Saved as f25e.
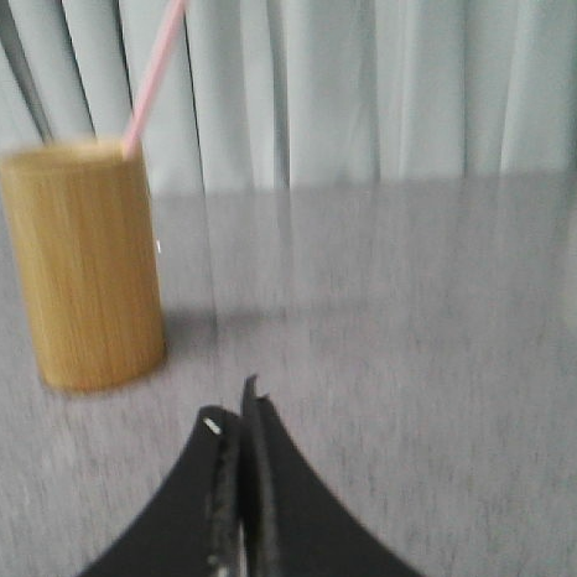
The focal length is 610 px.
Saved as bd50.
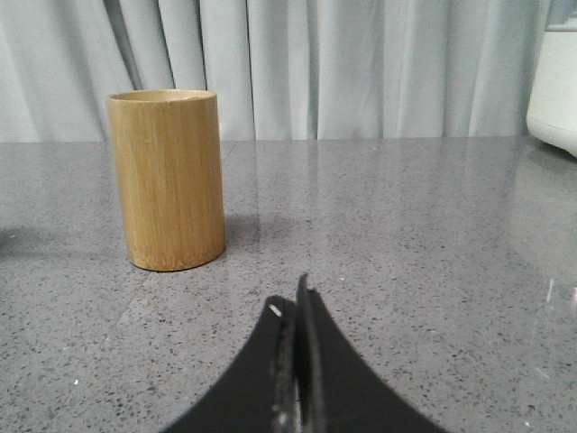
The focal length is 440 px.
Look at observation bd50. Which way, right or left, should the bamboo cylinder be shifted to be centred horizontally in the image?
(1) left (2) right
(2)
